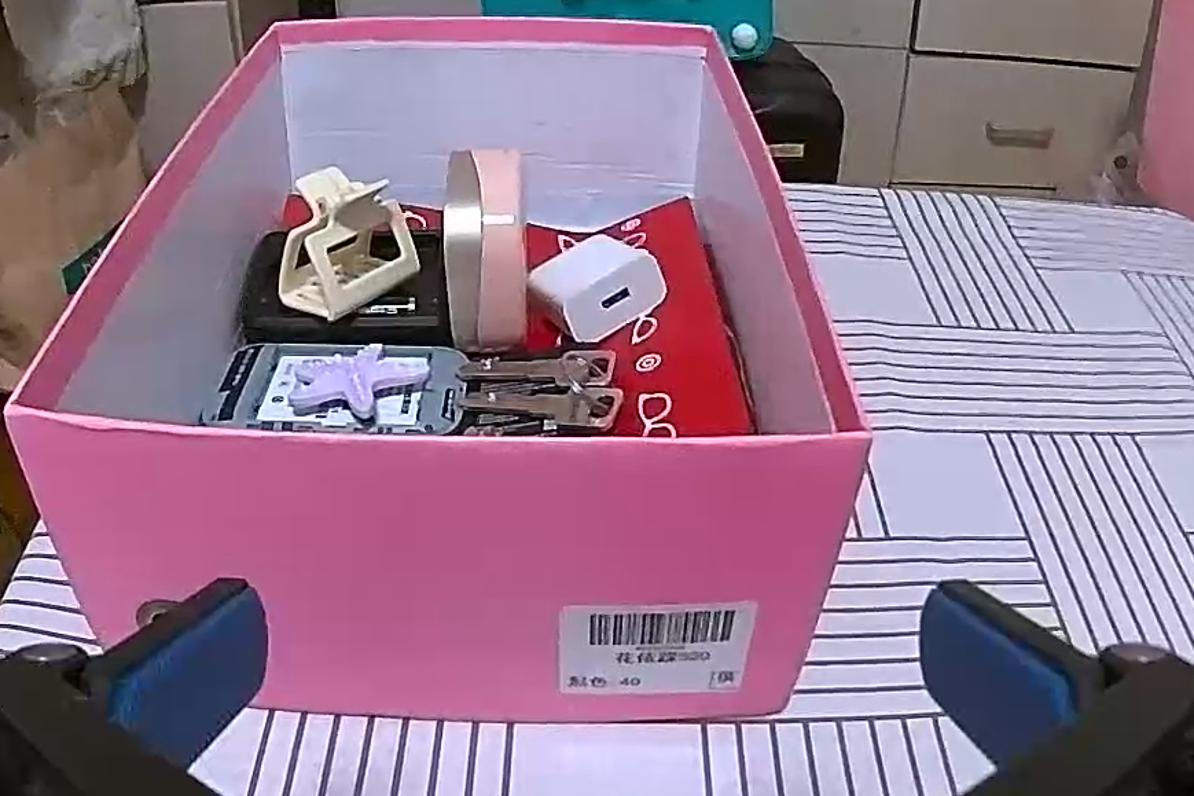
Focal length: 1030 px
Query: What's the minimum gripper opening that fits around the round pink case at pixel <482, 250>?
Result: Around 3.1 centimetres across.
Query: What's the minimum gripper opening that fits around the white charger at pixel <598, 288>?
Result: Around 4.8 centimetres across.
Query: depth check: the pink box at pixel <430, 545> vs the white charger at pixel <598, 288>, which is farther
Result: The white charger, I'd say.
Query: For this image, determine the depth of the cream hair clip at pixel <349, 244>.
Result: Approximately 42.1 centimetres.
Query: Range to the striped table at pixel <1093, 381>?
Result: Looks like 42.9 centimetres.
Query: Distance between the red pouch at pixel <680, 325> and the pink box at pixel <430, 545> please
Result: Around 18.8 centimetres, point to point.
